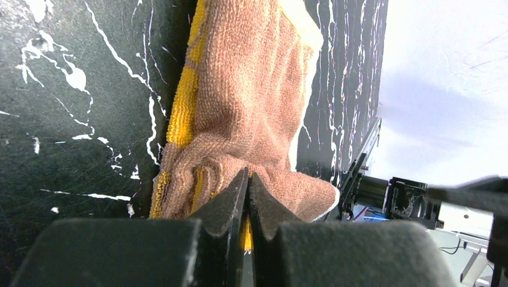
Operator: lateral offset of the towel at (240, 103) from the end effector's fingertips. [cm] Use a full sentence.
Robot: Relative to the jaws, the side-to-side position of the towel at (240, 103) is 0.2 centimeters left.
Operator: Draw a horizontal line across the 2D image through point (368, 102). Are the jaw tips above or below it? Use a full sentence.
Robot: In the 2D image, the jaw tips are below point (368, 102).
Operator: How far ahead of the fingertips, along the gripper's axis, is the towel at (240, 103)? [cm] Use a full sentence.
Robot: The forward distance from the fingertips along the approach axis to the towel at (240, 103) is 0.6 centimeters.
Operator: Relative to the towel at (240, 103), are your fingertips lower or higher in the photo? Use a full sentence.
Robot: In the photo, the fingertips appear lower than the towel at (240, 103).
